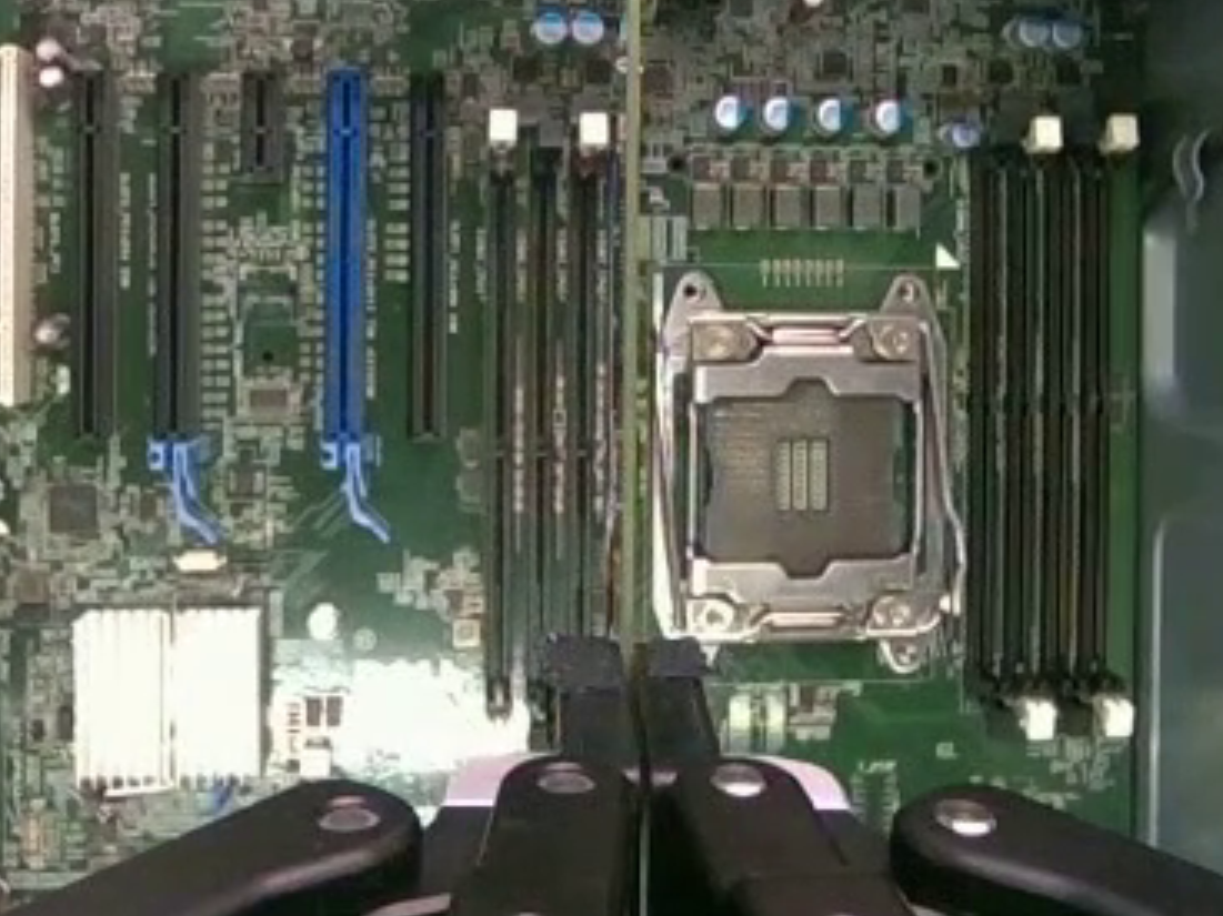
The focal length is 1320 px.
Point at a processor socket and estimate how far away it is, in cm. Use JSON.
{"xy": [808, 521], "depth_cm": 33.6}
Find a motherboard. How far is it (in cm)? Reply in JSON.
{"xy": [398, 301], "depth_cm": 33.0}
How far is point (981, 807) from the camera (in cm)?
10.2
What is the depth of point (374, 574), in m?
0.33
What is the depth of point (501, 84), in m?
0.33
